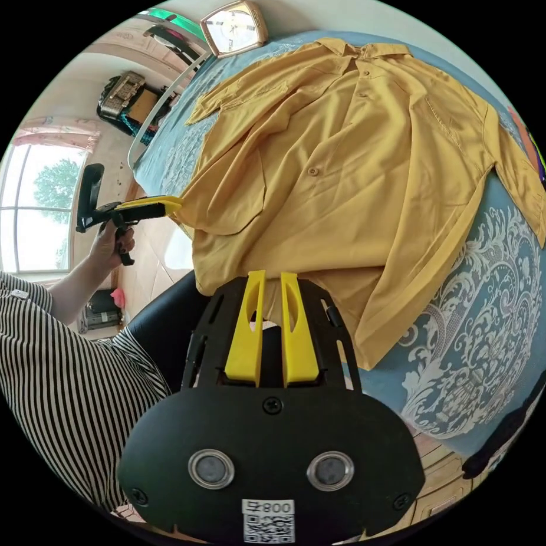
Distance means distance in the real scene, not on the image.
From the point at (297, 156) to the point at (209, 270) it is 25.0 centimetres.
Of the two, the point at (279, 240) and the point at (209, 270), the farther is the point at (209, 270).
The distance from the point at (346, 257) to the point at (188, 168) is 48.4 centimetres.
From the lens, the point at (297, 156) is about 23.1 centimetres away.
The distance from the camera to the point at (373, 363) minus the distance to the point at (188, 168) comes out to -22.2 centimetres.
